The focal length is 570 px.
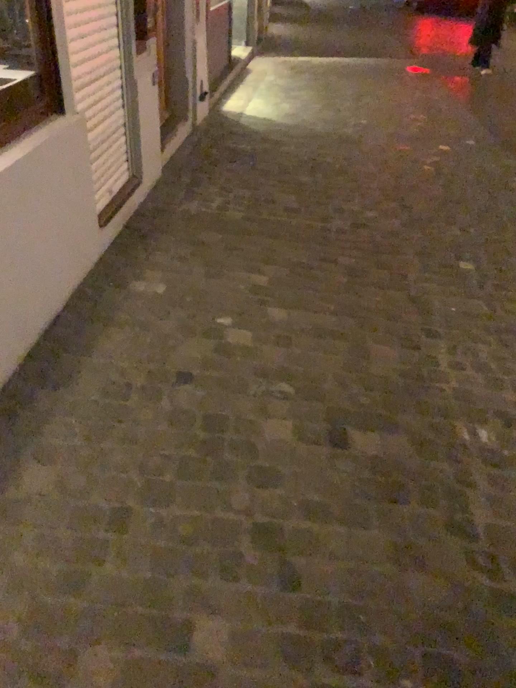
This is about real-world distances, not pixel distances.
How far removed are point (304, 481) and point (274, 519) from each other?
0.17 metres

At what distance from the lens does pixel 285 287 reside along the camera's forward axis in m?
2.70

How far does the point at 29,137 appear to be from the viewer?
1.99 meters

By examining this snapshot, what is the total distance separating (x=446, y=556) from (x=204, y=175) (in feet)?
10.1

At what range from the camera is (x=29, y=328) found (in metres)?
2.10

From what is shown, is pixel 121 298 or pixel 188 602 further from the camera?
pixel 121 298

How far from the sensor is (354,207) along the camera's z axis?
369 cm

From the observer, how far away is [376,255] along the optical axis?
3111mm

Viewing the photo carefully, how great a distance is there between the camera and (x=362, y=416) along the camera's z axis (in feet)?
6.44

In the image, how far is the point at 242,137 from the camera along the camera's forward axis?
482 cm

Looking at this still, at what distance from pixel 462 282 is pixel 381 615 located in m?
1.98

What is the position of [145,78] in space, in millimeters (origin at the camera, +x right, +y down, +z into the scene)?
(-650, -1503, 3285)

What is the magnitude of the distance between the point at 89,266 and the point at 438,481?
1764 millimetres

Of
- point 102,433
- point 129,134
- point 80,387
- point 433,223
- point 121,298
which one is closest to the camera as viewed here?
point 102,433

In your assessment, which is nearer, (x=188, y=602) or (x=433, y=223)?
(x=188, y=602)

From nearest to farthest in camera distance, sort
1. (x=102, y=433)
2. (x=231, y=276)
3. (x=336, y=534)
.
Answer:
(x=336, y=534), (x=102, y=433), (x=231, y=276)

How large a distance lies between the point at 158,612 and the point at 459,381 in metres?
1.42

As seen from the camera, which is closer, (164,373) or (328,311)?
(164,373)

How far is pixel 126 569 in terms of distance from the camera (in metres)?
1.39

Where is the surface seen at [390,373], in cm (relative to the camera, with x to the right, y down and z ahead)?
(51, 14, 219)

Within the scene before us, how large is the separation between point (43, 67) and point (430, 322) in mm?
1934

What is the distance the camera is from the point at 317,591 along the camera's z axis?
1.39 m

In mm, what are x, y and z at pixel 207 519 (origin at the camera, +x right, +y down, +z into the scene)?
(-136, 495, 1537)
